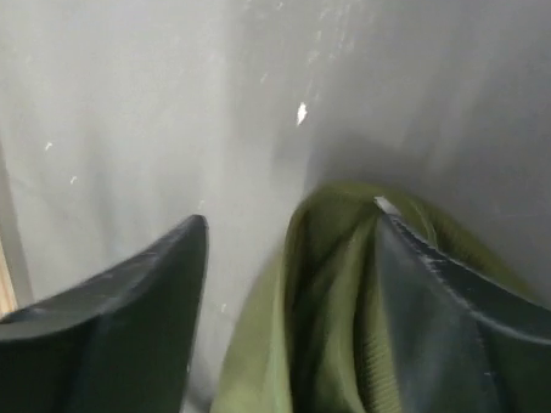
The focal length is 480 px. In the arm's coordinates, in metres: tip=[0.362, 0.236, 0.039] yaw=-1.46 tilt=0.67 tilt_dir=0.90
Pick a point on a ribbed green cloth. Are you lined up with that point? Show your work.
Ribbed green cloth: at (308, 380)
Going straight down, the gripper lands at: (317, 202)
Error right in the image ~ 0.007 m
Error up in the image ~ -0.063 m
Image right, in the arm's axes = (cos(yaw), sin(yaw)) = (cos(-1.46), sin(-1.46)) = (0.111, -0.994)
Image up, in the arm's axes = (-sin(yaw), cos(yaw)) = (0.994, 0.111)
Move = error right * image right + error up * image up = 0.007 * (0.111, -0.994) + (-0.063) * (0.994, 0.111) = (-0.062, -0.014) m
Target = tip + move = (0.362, 0.236) + (-0.062, -0.014) = (0.300, 0.222) m
Length of the move = sqrt((-0.062)**2 + (-0.014)**2) = 0.064 m
Lined up (within 0.02 m)? 0.064 >= 0.02, so no
